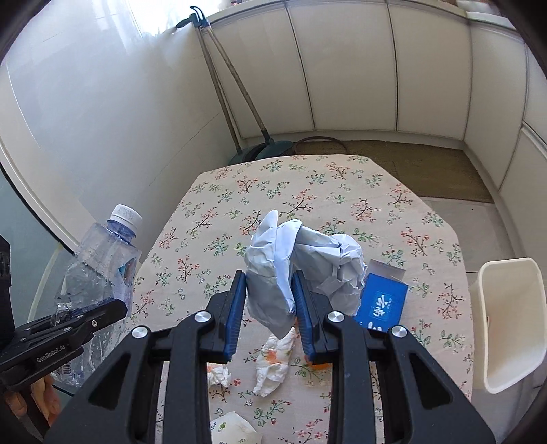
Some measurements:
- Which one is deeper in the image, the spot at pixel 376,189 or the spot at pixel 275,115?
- the spot at pixel 275,115
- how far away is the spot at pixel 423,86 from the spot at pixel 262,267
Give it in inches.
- around 40.4 in
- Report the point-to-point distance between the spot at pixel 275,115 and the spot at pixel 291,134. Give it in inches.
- around 5.2 in
